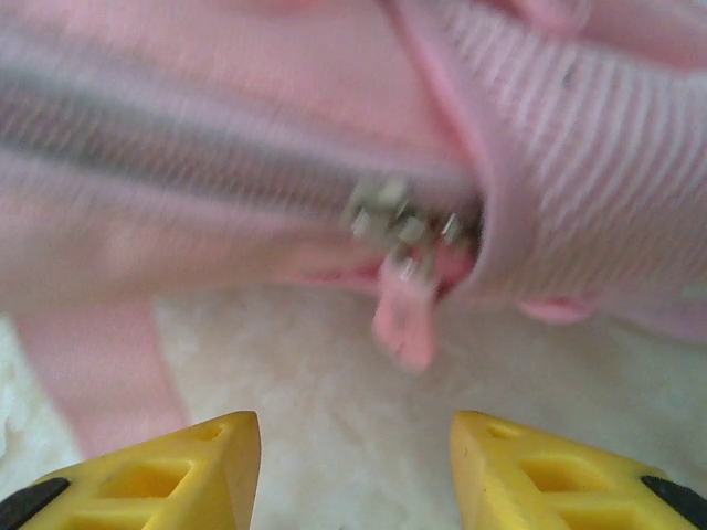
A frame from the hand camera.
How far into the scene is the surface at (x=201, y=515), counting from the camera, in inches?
It's 2.4 in away.
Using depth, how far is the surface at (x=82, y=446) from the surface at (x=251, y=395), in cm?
It's about 8.8 cm.
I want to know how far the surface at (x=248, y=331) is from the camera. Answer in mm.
243 mm or so.
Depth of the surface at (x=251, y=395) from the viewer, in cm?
About 22.4 cm.
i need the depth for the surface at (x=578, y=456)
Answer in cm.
Close to 7.1 cm.
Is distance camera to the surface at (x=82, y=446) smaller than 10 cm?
No.
